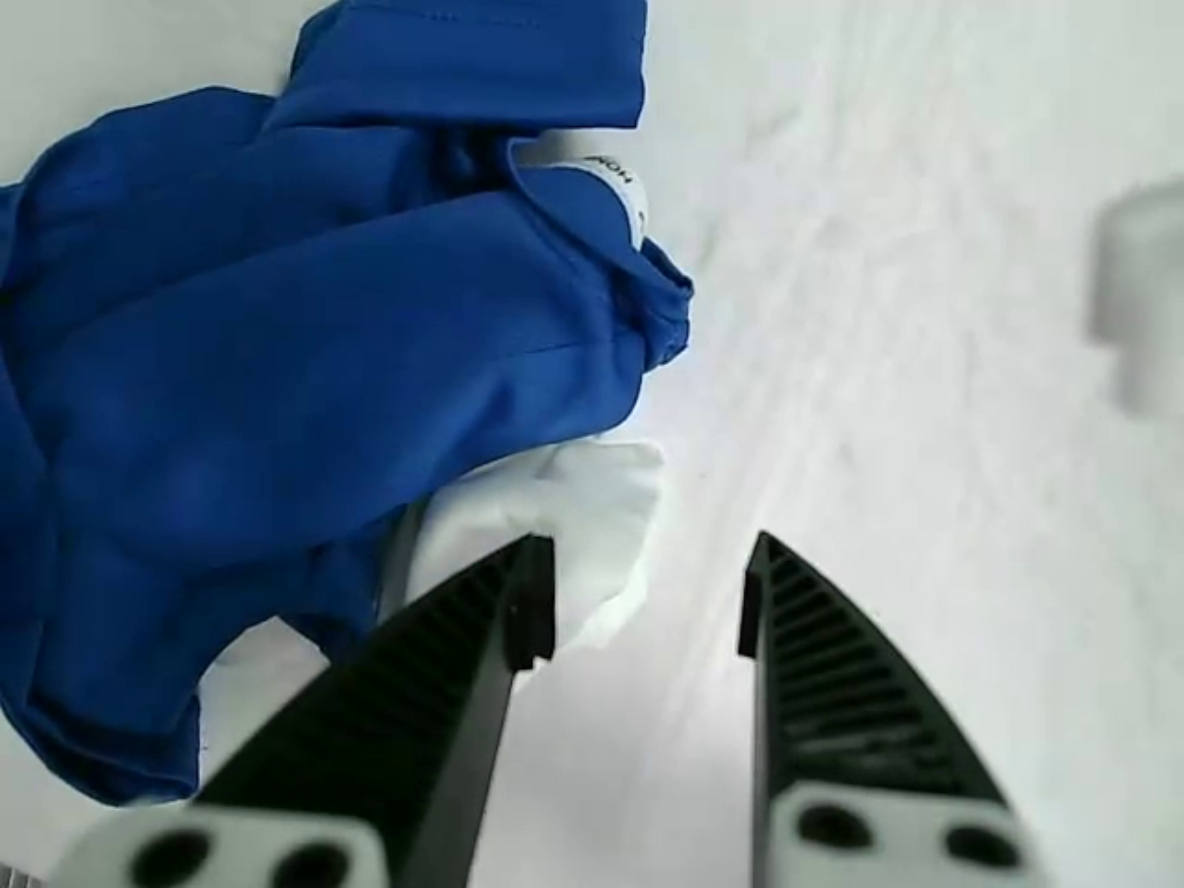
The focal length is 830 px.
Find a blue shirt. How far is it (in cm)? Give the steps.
Position in the image: (278, 370)
Edges: (112, 113), (436, 488)
Size in pixels = √((436 - 112)² + (488 - 113)²) = 496 px
Actual size ≈ 12.8 cm
Distance = focal length × actual size / size in pixels = 830 × 12.8 / 496 = 21.4 cm
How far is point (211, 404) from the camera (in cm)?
19.5
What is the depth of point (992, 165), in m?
0.227
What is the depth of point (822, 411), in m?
0.238
